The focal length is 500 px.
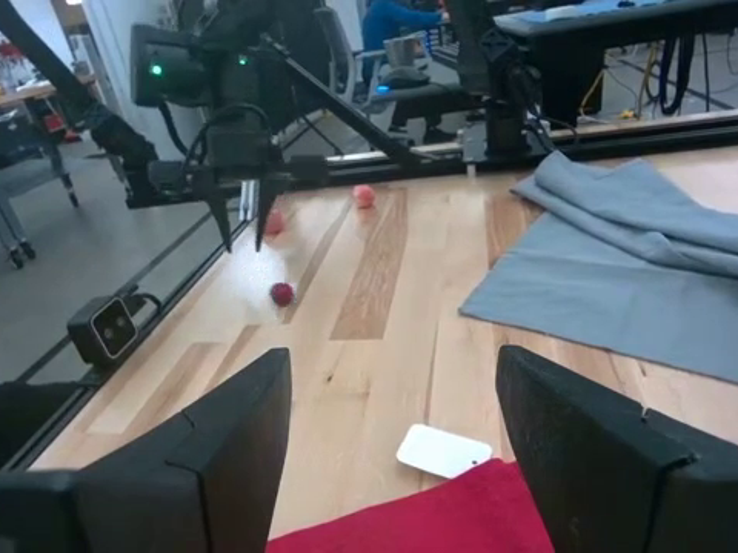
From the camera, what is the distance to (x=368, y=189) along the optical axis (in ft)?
2.236

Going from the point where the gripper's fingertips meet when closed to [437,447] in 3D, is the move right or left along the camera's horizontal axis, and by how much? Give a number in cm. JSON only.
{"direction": "right", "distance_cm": 3.5}

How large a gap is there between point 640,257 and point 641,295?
64 millimetres

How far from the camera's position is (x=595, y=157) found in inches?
28.10

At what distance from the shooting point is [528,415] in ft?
0.299

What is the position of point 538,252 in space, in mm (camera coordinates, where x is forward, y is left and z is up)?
(491, -164, 23)

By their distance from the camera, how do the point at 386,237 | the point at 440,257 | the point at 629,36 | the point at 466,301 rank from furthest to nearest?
1. the point at 629,36
2. the point at 386,237
3. the point at 440,257
4. the point at 466,301

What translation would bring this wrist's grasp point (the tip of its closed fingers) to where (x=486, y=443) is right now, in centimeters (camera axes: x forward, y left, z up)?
(19.1, -6.4, -8.1)

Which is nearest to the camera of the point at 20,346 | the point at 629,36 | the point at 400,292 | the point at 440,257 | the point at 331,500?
the point at 331,500

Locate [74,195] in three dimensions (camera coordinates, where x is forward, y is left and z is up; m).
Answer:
(4.169, 2.544, 0.698)

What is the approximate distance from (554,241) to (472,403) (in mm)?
244

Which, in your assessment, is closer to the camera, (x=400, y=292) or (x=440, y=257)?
(x=400, y=292)

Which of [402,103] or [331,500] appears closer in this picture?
[331,500]

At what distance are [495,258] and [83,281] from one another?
2814mm

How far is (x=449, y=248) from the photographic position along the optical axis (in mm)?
536

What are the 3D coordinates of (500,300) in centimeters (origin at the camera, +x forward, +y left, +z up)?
(43.2, -11.2, -2.0)

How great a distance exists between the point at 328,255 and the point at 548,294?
246 millimetres

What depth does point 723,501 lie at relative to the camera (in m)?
0.051

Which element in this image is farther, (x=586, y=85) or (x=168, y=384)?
(x=586, y=85)

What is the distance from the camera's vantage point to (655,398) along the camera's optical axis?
311 mm

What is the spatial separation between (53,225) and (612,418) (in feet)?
14.775

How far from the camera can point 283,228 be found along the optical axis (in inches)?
26.11

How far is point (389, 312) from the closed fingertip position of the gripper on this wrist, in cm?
33.5

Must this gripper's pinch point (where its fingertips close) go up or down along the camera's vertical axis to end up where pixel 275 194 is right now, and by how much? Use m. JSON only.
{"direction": "up", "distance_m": 0.106}

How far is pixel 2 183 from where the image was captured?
345.8 cm

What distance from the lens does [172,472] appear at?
0.056 metres

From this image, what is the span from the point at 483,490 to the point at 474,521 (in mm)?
18
